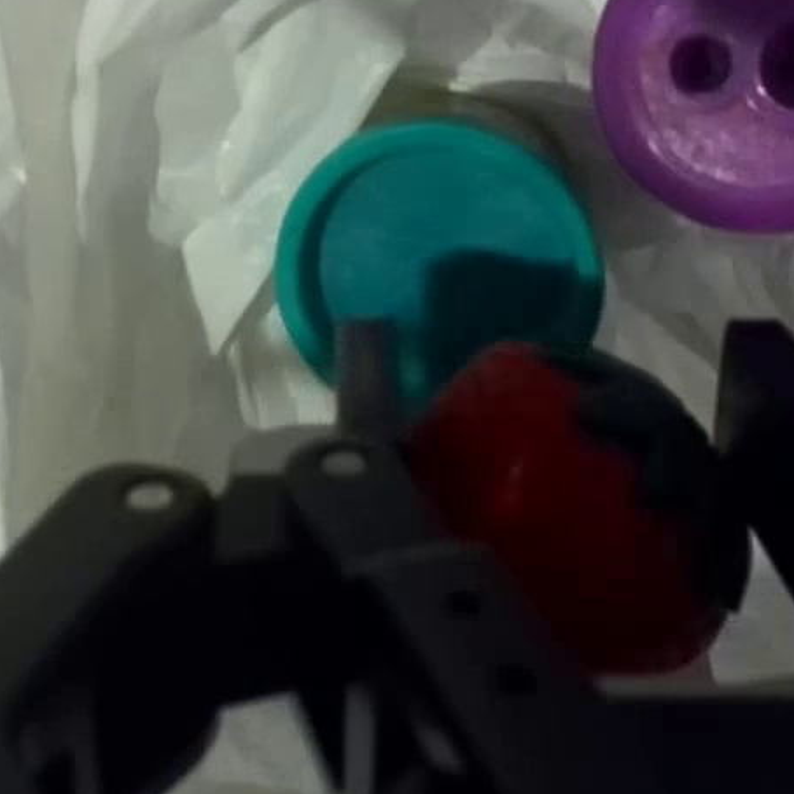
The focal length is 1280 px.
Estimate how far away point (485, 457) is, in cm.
14.7
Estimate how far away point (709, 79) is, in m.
0.174
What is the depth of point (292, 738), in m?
0.205
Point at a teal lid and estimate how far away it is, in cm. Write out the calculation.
Pixel: (439, 243)
Edge pixels: (279, 307), (578, 202)
Apparent span = sqrt((578 - 279)^2 + (307 - 202)^2) = 317 px
Actual span ≈ 4.9 cm
Distance from the camera = focal length * actual span / apparent span = 1280 * 4.9 / 317 = 19.8 cm
